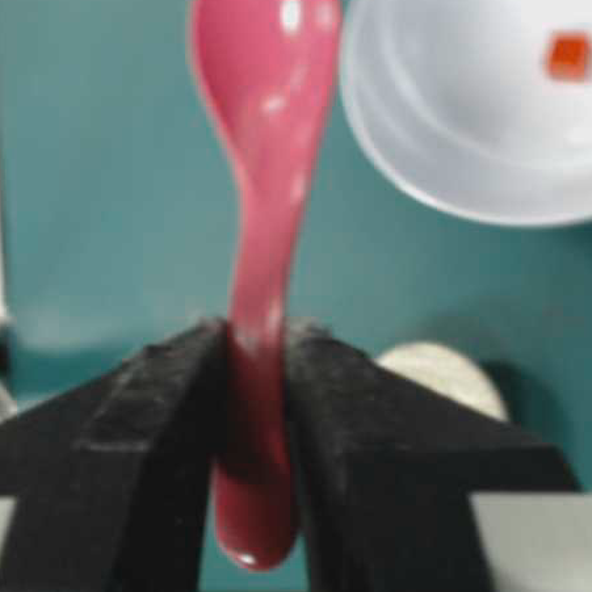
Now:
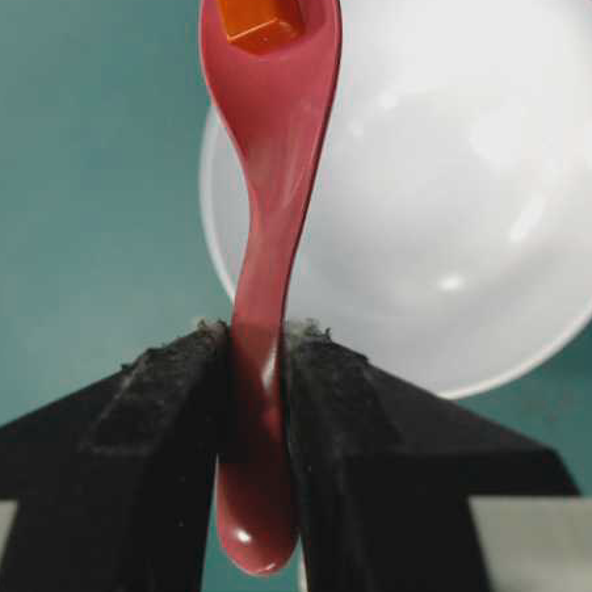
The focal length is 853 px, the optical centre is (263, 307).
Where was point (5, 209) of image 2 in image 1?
[151, 55]
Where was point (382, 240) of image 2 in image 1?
[513, 110]
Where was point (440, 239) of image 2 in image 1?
[572, 116]
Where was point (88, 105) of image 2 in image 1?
out of view
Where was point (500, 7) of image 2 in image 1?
out of view
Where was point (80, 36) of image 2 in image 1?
out of view
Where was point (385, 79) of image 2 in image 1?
out of view
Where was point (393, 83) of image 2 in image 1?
out of view
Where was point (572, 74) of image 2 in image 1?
out of view
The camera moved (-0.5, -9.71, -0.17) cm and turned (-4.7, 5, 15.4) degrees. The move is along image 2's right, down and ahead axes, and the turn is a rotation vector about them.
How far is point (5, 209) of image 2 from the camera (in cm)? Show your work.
In image 1: (151, 55)
Lens distortion: small
Without the rotation = (151, 55) rotated by (4.7, -5, -15.4) degrees = (-5, 23)
Parallax in y = 23 − 209 = -186 px
Pixels from centre = 23 − 307 = -284 px
Depth = (focal length × move down − pixels from centre × move ahead) / parallax = (853 × (-9.71) − (-284) × (-0.17)) / (-186) = (-8282.63 − 48.28) / (-186) = -8330.91 / (-186) = 44.8 cm
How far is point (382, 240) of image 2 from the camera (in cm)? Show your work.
In image 1: (513, 110)
Lens distortion: small
Without the rotation = (513, 110) rotated by (4.7, -5, -15.4) degrees = (370, -10)
Parallax in y = -10 − 240 = -250 px
Pixels from centre = -10 − 307 = -317 px
Depth = (focal length × move down − pixels from centre × move ahead) / parallax = (853 × (-9.71) − (-317) × (-0.17)) / (-250) = (-8282.63 − 53.89) / (-250) = -8336.52 / (-250) = 33.3 cm
